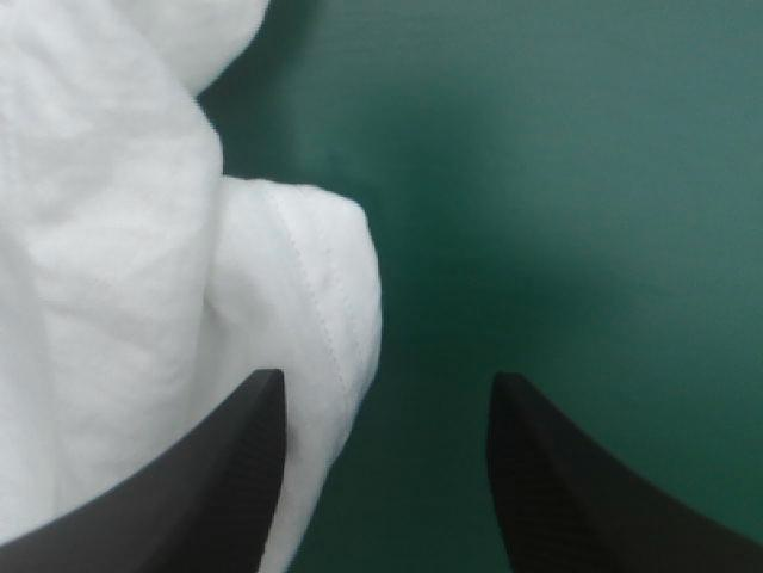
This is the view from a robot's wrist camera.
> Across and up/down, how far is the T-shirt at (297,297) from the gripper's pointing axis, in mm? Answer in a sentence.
To center the T-shirt at (297,297) on the tool axis, the gripper moves 19 mm left and 23 mm up.
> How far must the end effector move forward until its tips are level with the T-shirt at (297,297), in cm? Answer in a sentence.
Along the gripper's pointing direction, the T-shirt at (297,297) lies ahead of the fingertips by 0.8 cm.
